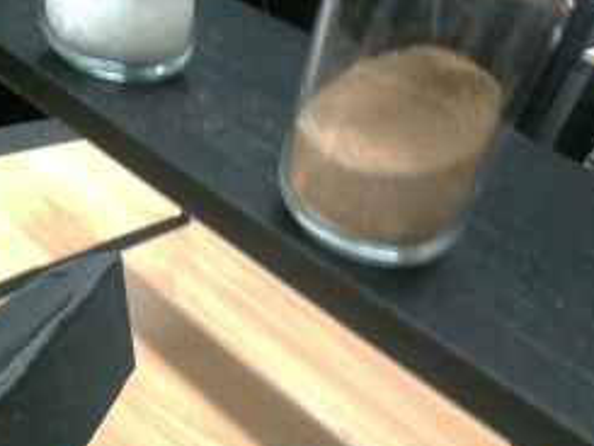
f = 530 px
pixel of the brown jar = <396, 132>
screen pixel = Can't see any screen
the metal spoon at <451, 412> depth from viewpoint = Can't see any metal spoon
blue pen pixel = Blue pen not found
distance from the white jar at <117, 1> to the point at <42, 199> = 0.300 meters
